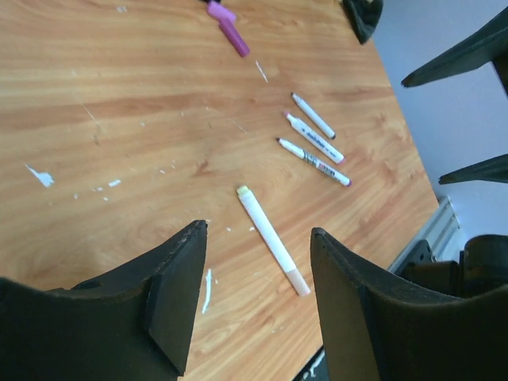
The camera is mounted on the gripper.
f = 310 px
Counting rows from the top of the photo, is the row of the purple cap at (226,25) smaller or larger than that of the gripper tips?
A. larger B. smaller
B
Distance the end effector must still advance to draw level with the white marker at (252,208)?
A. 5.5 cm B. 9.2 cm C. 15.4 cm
B
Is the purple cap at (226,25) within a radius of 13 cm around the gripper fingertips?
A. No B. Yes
A
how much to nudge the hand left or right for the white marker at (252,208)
left by 0.7 cm
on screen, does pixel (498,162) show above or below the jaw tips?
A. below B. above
B
